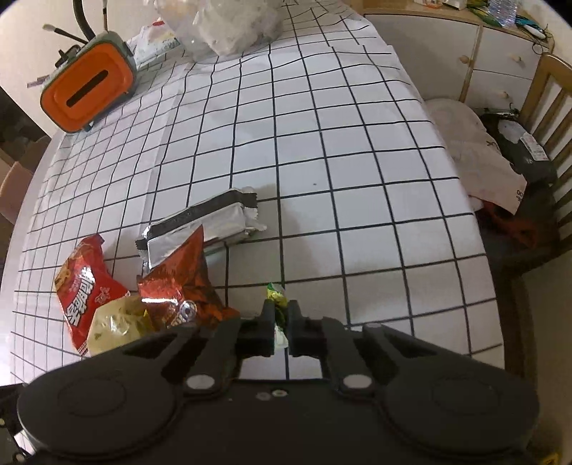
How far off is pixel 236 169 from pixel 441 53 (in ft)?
1.821

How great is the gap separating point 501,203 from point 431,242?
45.4 cm

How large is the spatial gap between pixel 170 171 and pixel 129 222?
7.6 centimetres

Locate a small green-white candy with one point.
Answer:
(276, 297)

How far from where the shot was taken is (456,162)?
0.475m

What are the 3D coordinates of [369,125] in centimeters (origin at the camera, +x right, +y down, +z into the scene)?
(9.2, -12.3, 24.8)

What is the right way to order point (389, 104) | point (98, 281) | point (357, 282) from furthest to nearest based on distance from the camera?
point (389, 104), point (98, 281), point (357, 282)

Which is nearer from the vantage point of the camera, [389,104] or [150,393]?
[150,393]

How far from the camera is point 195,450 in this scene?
0.036 metres

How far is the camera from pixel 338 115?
26.1 centimetres

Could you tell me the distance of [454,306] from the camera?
169 mm

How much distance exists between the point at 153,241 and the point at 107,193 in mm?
155

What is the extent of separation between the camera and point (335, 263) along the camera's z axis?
0.204 m

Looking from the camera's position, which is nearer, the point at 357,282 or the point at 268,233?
the point at 357,282

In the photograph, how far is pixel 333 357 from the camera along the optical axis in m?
0.070

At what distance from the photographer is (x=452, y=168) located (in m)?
0.210

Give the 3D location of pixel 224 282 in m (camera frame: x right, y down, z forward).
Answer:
(-0.047, 0.033, 0.218)

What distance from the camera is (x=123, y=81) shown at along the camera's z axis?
361mm
